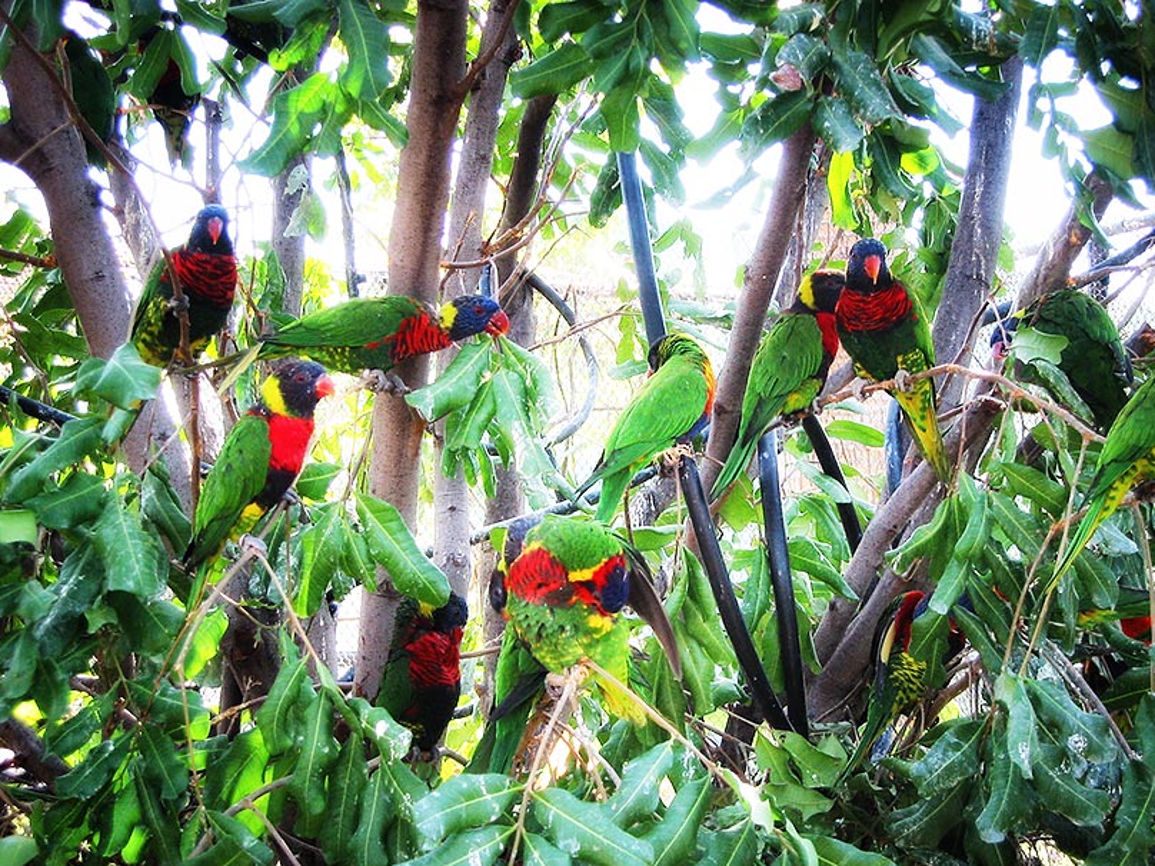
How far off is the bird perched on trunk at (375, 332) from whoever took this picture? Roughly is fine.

105 centimetres

